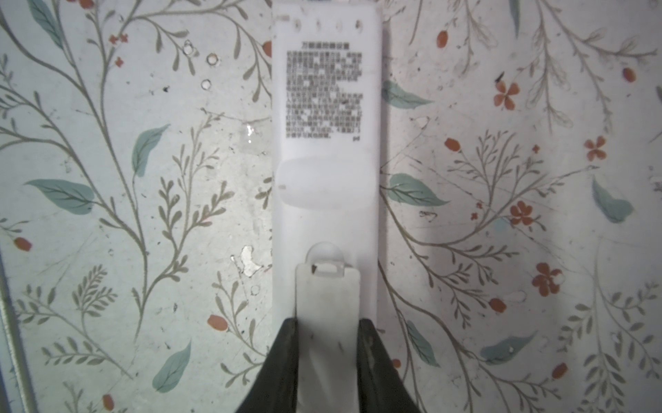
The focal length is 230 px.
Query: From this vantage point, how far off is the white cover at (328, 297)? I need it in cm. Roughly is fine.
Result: I'd say 9 cm.
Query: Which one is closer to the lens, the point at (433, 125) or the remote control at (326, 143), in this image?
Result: Should be the remote control at (326, 143).
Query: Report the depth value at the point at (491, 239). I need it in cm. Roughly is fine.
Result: It's roughly 12 cm from the lens.
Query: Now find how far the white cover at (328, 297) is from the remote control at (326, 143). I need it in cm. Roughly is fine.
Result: My estimate is 6 cm.
